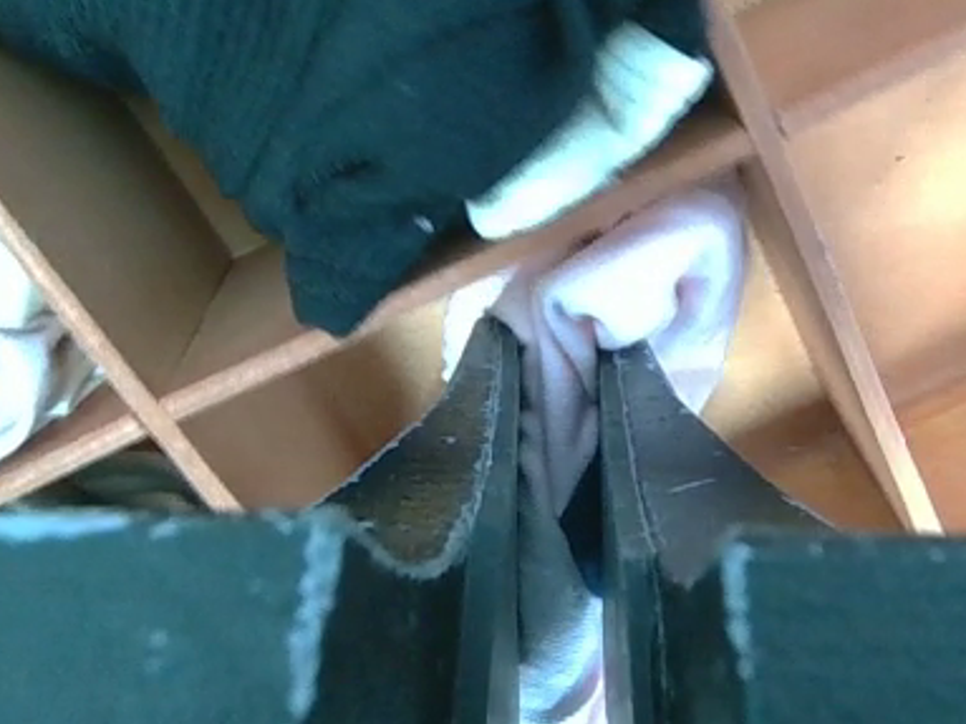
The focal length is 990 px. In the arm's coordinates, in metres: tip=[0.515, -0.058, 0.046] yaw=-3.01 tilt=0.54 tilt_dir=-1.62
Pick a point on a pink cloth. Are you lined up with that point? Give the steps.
Pink cloth: pixel (654, 281)
Going straight down, the gripper lands at: (553, 280)
Gap right in the image ≈ 0.012 m
Gap up in the image ≈ 0.014 m
Image right, in the arm's axes = (cos(yaw), sin(yaw)) = (cos(-3.01), sin(-3.01)) = (-0.991, -0.131)
Image up, in the arm's axes = (-sin(yaw), cos(yaw)) = (0.131, -0.991)
Move = gap right × image right + gap up × image up = 0.012 × (-0.991, -0.131) + 0.014 × (0.131, -0.991) = (-0.010, -0.015) m
Goal = tip + move = (0.515, -0.058) + (-0.010, -0.015) = (0.505, -0.073) m
Distance to move = √((-0.010)² + (-0.015)²) = 0.018 m
Lined up (within 0.02 m)? 0.018 < 0.02, so yes
